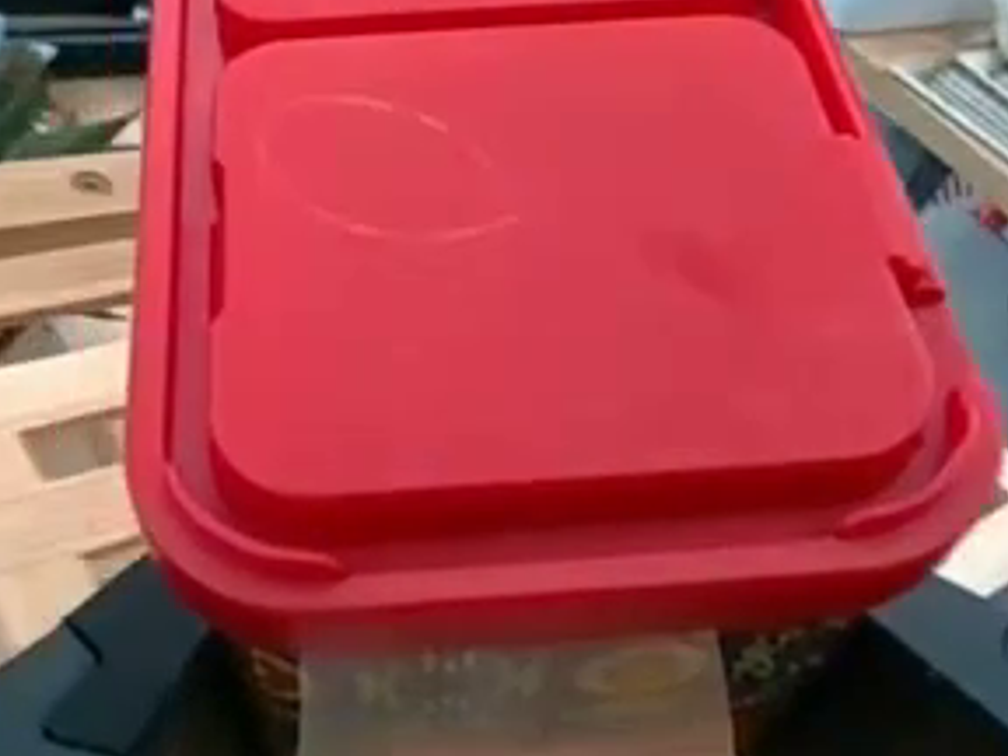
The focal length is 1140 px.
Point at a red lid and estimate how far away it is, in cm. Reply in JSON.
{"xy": [558, 390], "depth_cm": 5.8}
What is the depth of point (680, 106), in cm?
6.7
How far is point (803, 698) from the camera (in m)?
0.082
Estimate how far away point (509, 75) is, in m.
0.068
